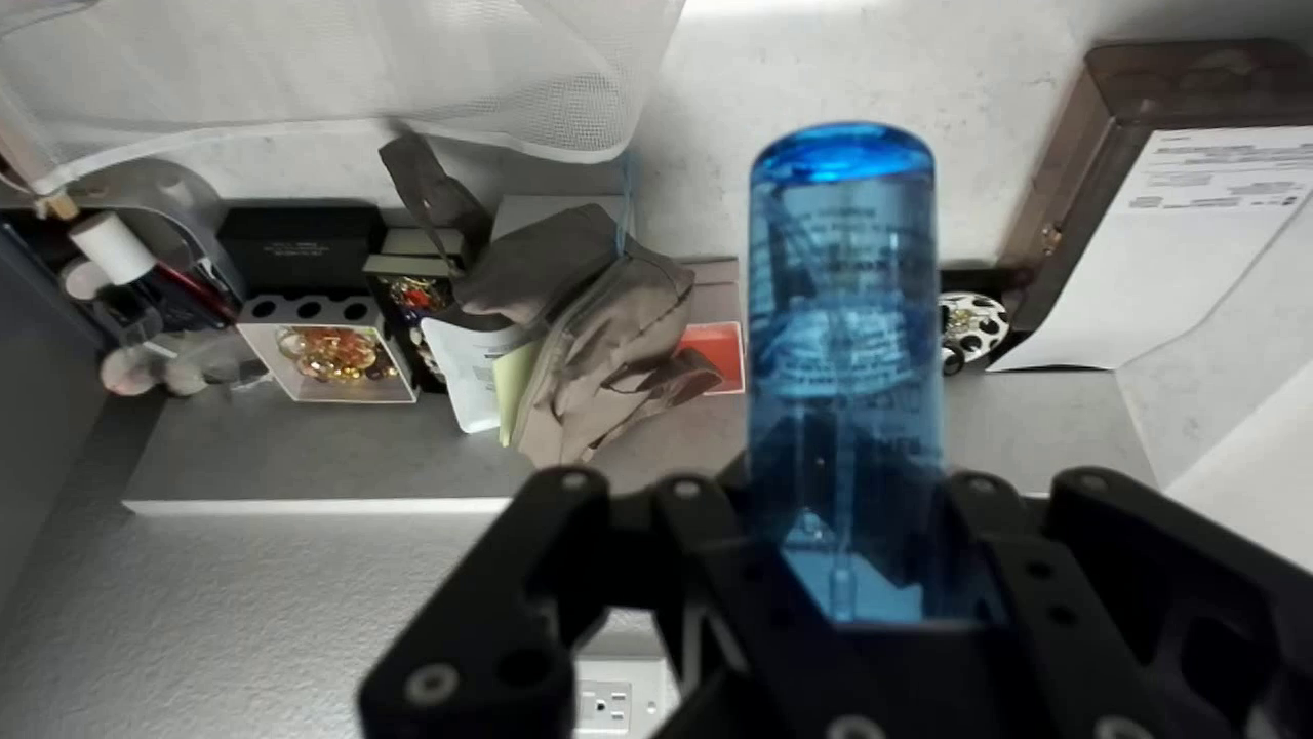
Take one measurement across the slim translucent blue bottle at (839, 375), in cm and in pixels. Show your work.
Actual size ≈ 3.4 cm
Endpoints: (748, 384), (941, 366)
Size in the image = √((941 − 748)² + (384 − 366)²) = 194 px
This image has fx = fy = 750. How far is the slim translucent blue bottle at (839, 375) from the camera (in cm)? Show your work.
Depth = focal length × actual size / size in the image = 750 × 3.4 / 194 = 13.1 cm
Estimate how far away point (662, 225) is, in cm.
55.4
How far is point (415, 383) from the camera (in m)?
0.63
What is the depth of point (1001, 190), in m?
0.52
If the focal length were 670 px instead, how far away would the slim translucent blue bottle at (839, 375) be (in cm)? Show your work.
Depth = focal length × actual size / size in the image = 670 × 3.4 / 194 = 11.7 cm
